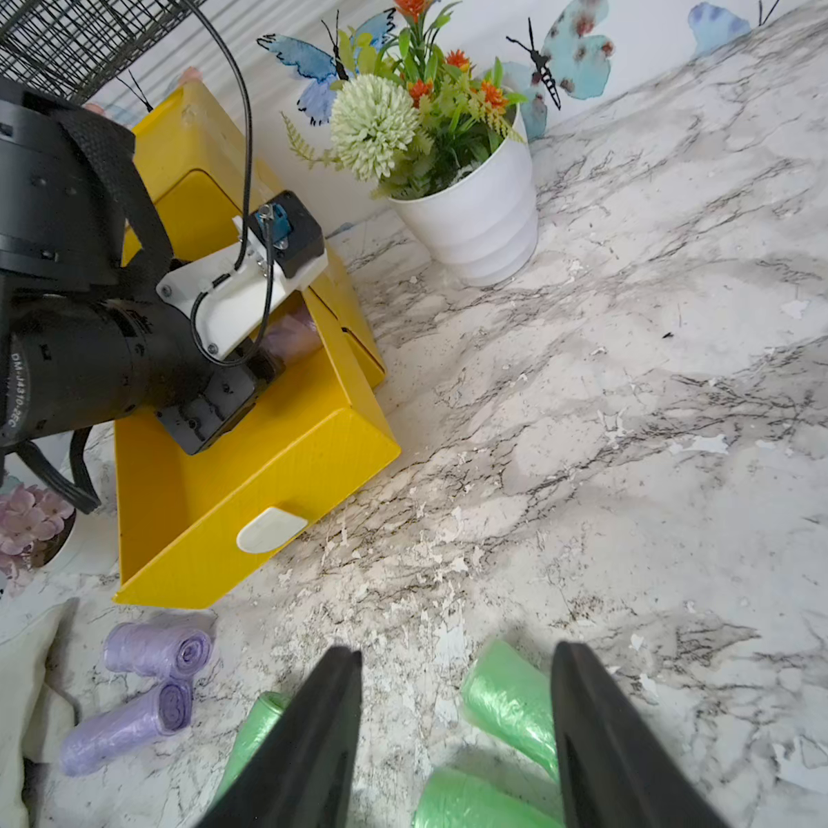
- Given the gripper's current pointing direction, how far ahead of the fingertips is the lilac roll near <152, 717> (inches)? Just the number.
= 6.1
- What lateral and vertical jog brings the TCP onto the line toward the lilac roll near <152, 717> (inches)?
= left by 8.8; down by 10.4
